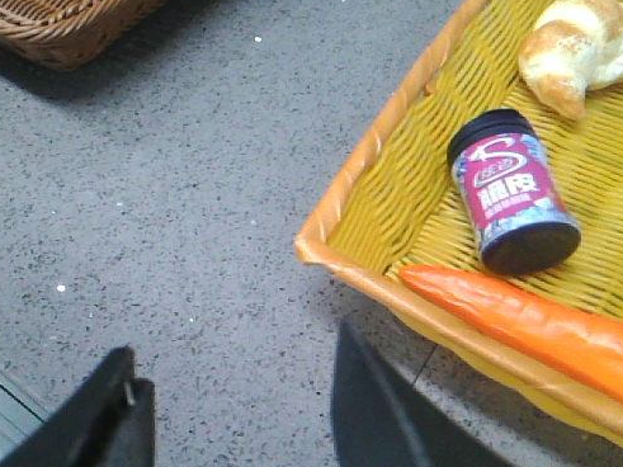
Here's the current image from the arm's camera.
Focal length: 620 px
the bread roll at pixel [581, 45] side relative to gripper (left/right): right
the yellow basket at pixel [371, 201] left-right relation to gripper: right
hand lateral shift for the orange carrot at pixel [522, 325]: right 5.1 inches
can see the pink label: yes
